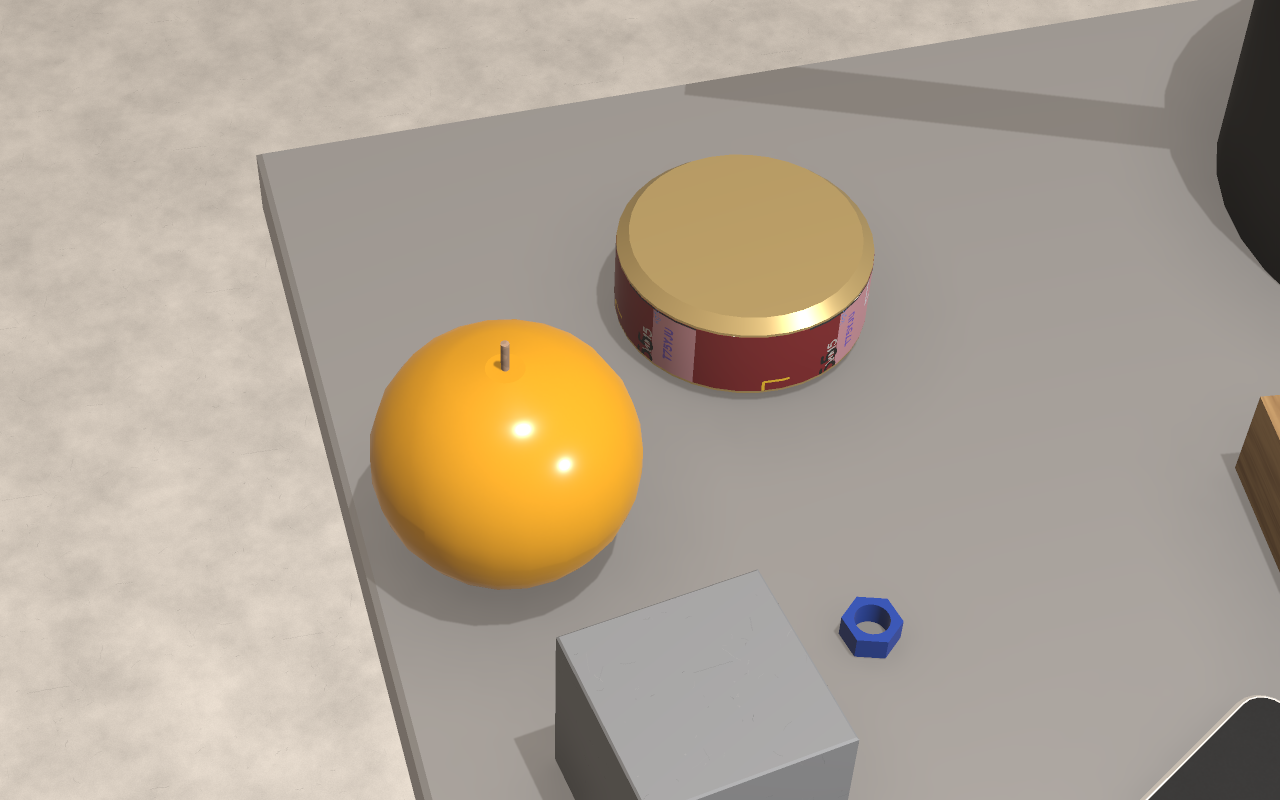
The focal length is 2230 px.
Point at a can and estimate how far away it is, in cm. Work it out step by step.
Location: (742, 273)
Edges: (615, 257), (869, 289)
Size in pixels = sqrt((869 - 615)^2 + (289 - 257)^2) = 256 px
Physical size: about 8.3 cm
Distance from the camera = focal length * physical size / size in pixels = 2230 * 8.3 / 256 = 72.3 cm
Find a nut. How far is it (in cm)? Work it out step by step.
Location: (874, 614)
Edges: (840, 625), (901, 629)
Size in pixels = sqrt((901 - 840)^2 + (629 - 625)^2) = 61 px
Physical size: about 1.8 cm
Distance from the camera = focal length * physical size / size in pixels = 2230 * 1.8 / 61 = 65.8 cm
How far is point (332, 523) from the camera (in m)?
1.877
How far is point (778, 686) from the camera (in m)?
0.582
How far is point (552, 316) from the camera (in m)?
0.752
